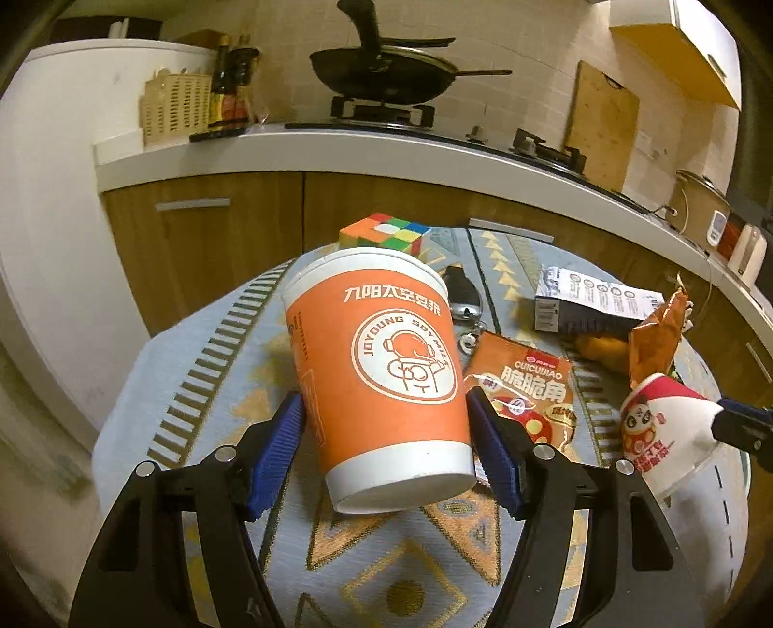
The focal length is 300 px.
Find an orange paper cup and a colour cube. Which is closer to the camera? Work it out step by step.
Orange paper cup: pixel (368, 317), depth ≈ 11.2 cm
Colour cube: pixel (379, 230), depth ≈ 22.4 cm
Comparison: 11.2 < 22.4
Answer: orange paper cup
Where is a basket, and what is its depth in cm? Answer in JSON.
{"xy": [178, 121], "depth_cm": 37.4}
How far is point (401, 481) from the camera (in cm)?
7.5
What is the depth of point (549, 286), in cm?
21.7
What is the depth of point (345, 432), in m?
0.089
